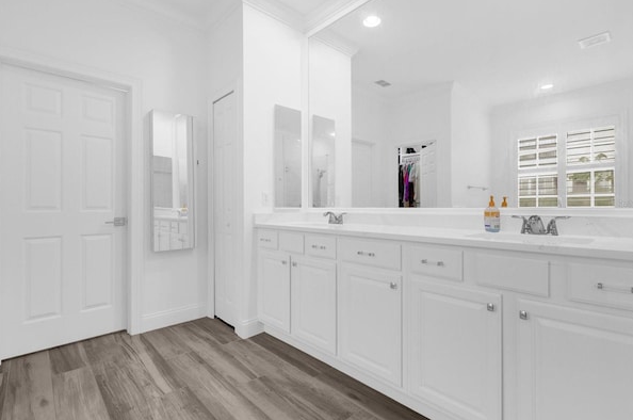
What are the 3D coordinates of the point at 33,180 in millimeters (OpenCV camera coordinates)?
(-2055, -214, 2380)

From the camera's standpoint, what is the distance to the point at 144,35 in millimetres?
2825

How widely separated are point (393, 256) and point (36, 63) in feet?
9.17

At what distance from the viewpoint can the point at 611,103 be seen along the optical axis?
1.55 metres

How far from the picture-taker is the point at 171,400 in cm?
185

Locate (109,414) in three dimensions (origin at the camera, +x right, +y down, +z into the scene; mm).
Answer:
(-1080, 1063, 1730)

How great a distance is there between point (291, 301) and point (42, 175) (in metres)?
2.05

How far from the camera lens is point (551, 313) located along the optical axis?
4.01ft

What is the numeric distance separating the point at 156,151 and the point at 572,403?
3.02 m

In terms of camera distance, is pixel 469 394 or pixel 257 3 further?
pixel 257 3

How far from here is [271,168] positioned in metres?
2.89

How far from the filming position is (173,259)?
9.81 feet

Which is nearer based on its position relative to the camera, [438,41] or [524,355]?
[524,355]

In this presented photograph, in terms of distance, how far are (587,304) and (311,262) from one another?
1.44m

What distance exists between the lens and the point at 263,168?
9.32ft

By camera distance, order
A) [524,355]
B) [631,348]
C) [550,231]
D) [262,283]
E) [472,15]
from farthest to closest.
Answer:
[262,283] → [472,15] → [550,231] → [524,355] → [631,348]

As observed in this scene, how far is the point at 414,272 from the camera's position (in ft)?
5.36

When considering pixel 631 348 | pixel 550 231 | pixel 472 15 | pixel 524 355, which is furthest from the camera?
pixel 472 15

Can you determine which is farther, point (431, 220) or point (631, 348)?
point (431, 220)

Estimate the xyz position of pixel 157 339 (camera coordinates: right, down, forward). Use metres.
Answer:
(-1.28, 1.04, 2.66)

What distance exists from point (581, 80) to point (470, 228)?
0.92 m

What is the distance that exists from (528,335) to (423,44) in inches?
74.1

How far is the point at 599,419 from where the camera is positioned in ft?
3.69
